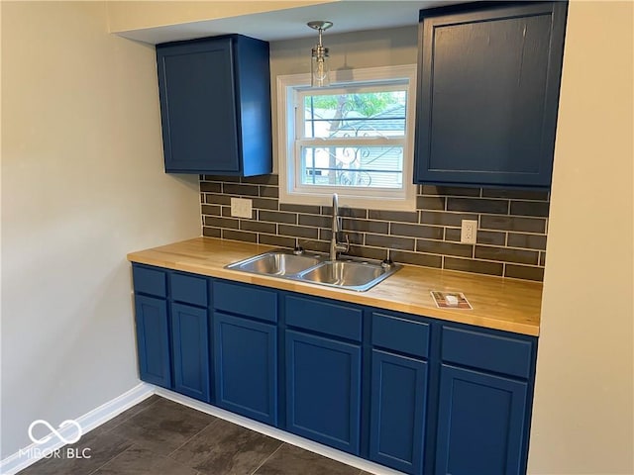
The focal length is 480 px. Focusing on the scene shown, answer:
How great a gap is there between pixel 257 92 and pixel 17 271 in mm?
1468

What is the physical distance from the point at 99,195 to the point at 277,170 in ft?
3.20

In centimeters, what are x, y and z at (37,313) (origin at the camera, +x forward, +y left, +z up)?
(225, 132, -36)

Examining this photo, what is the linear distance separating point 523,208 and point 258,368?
1479 millimetres

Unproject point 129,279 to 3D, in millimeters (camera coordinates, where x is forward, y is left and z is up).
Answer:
(2721, 1068, -240)

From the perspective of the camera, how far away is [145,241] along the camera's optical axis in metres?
2.78

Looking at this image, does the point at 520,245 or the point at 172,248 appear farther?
the point at 172,248

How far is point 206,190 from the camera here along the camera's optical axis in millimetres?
3104

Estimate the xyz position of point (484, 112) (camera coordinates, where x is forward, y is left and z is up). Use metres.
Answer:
(1.93, -0.68, 0.51)

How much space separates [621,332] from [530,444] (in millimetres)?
541

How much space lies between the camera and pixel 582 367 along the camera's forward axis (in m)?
1.62

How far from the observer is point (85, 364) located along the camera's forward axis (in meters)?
2.51

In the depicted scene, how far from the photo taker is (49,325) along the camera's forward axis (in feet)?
7.58

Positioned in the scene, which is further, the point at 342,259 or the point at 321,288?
the point at 342,259

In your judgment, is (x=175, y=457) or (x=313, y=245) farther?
(x=313, y=245)

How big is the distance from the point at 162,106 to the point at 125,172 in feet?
1.47

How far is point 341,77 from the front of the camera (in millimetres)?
2514

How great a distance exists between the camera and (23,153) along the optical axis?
83.0 inches

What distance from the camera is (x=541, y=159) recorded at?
1.85 meters

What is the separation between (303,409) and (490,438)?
856 millimetres

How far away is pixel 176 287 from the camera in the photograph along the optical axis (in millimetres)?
2557
